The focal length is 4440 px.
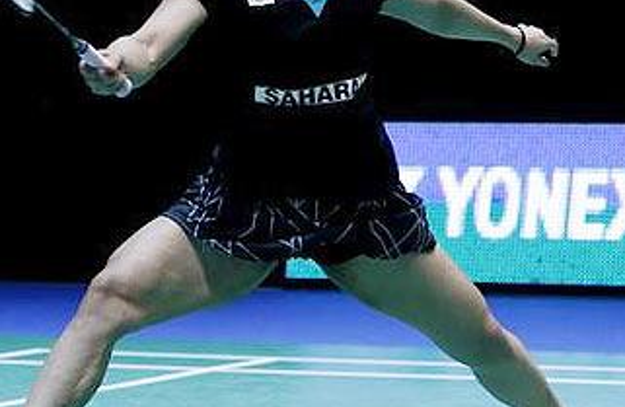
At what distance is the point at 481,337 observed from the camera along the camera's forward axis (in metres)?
10.5

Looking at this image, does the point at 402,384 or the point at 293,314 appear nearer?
the point at 402,384

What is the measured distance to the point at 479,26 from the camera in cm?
1096

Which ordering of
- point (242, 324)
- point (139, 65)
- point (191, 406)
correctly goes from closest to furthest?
point (139, 65) < point (191, 406) < point (242, 324)

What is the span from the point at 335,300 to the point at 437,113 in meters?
1.36

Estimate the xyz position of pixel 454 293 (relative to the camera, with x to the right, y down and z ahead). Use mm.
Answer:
(332, 209, 10398)

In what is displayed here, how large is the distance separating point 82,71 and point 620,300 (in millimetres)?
15562

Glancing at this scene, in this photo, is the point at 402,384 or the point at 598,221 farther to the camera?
the point at 598,221

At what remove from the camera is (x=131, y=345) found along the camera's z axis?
19.2m

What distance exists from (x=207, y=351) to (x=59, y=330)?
267 centimetres

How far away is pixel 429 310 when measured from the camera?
34.1ft

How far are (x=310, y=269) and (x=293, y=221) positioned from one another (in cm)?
1549

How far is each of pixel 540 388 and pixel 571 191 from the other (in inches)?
535

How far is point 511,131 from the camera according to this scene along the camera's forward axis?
24767mm

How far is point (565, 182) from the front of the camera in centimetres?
2443

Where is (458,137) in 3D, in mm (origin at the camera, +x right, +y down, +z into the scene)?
(818, -371, 24892)

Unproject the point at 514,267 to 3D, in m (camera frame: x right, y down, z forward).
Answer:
(1.12, 0.36, 24.69)

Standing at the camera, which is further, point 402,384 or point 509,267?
point 509,267

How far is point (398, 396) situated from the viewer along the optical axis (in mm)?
15430

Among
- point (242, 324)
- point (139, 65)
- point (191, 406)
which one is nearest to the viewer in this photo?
point (139, 65)

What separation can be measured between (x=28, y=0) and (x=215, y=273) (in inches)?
47.7

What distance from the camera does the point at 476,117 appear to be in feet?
81.7

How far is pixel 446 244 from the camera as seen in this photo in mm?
24793
